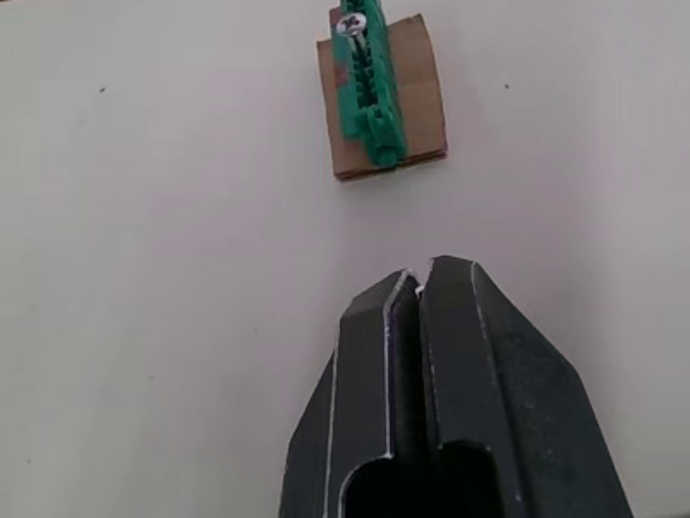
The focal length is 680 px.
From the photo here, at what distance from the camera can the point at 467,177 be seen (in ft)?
0.421

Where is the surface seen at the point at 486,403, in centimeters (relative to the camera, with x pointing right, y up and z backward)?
(1.4, -1.4, -6.4)

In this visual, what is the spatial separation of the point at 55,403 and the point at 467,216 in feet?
0.282

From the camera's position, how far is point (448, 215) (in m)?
0.126

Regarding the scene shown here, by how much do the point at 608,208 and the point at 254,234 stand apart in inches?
2.68

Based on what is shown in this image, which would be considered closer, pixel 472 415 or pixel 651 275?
pixel 472 415

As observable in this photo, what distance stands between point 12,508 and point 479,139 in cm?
11.1

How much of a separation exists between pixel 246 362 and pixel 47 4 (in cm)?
14.4

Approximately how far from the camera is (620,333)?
0.106 metres

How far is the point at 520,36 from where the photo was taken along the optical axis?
0.143 m

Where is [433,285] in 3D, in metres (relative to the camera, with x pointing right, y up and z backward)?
(0.012, -0.004, -0.088)

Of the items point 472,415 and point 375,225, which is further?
point 375,225

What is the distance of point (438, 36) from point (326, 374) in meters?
0.098

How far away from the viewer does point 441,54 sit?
147mm

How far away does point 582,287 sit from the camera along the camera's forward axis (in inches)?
4.37

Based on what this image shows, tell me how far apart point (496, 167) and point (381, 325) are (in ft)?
0.195

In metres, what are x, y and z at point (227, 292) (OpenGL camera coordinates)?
(-0.023, -0.007, -0.132)

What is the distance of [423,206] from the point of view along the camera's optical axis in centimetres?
12.9

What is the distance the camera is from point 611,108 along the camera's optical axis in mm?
131

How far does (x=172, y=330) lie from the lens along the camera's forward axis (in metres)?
0.131
